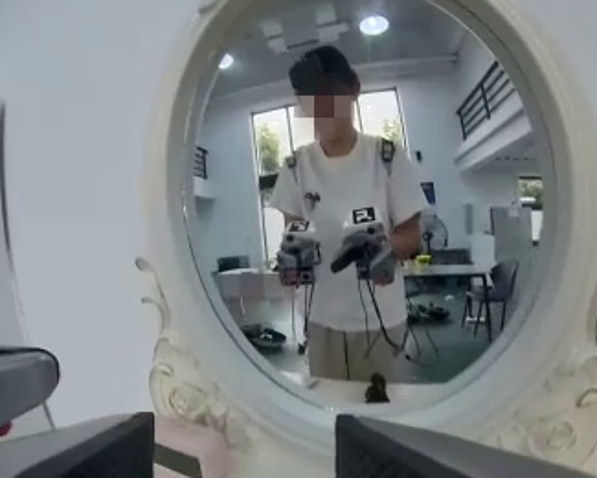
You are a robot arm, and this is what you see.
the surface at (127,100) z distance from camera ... 359 mm.
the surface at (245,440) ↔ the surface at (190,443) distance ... 97 mm.
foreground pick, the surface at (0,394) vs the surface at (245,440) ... The surface at (0,394).
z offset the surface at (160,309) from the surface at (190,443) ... 88 mm.
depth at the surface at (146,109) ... 349 mm.
